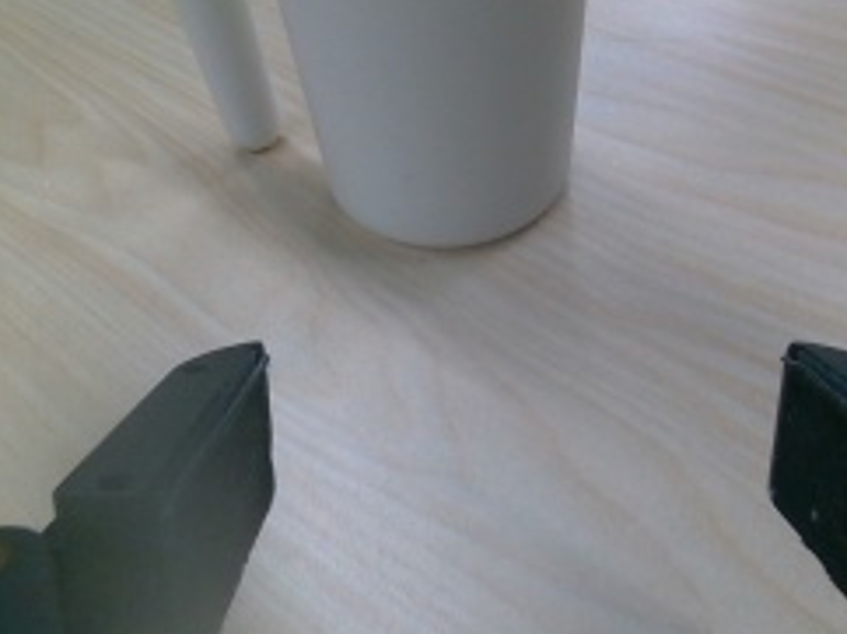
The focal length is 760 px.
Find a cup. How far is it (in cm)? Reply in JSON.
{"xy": [435, 64], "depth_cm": 16.1}
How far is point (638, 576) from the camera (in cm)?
14.8
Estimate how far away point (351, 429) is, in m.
0.17
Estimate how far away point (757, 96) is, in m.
0.24
